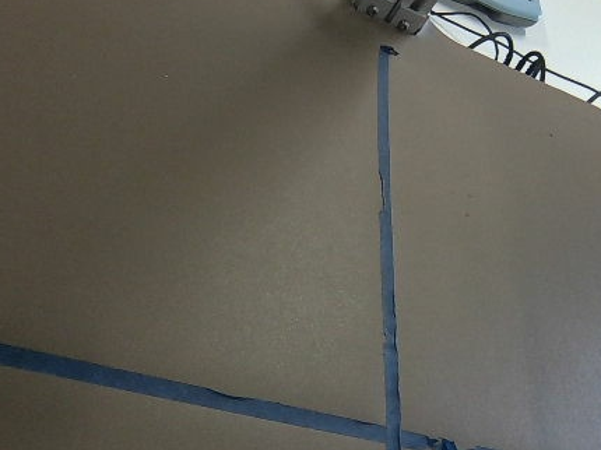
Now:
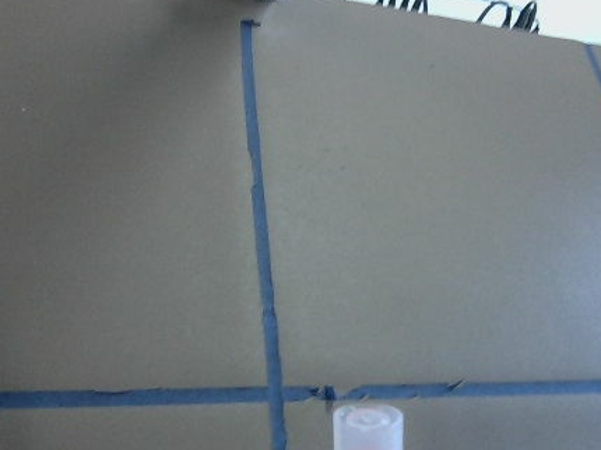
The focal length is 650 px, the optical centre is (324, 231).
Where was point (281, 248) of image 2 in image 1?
[406, 280]
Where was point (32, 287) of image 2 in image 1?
[159, 261]
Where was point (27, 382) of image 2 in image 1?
[143, 363]
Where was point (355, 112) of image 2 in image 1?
[480, 162]
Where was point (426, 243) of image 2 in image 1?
[543, 310]
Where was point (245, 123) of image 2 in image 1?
[378, 146]
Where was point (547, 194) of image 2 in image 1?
out of view
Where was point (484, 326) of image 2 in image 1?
[596, 410]
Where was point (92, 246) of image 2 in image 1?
[223, 233]
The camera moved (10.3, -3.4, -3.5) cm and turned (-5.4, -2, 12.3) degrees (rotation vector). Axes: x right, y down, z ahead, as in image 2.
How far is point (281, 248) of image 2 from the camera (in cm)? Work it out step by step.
In image 1: (406, 280)
Lens distortion: small
With the camera's turn undone = (406, 280) rotated by (5.4, 2, -12.3) degrees = (431, 198)
Disparity in x = 431 - 281 = 150 px
Pixels from centre = 431 - 324 = 107 px
Depth = (focal length * move right - pixels from centre * move ahead) / disparity = (650 * 10.3 - 107 * (-3.5)) / 150 = (6695 - (-374.5)) / 150 = 7069.5 / 150 = 47.1 cm
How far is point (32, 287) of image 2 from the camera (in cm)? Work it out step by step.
In image 1: (159, 261)
Lens distortion: small
With the camera's turn undone = (159, 261) rotated by (5.4, 2, -12.3) degrees = (187, 232)
Disparity in x = 187 - 32 = 155 px
Pixels from centre = 187 - 324 = -137 px
Depth = (focal length * move right - pixels from centre * move ahead) / disparity = (650 * 10.3 - (-137) * (-3.5)) / 155 = (6695 - 479.5) / 155 = 6215.5 / 155 = 40.1 cm
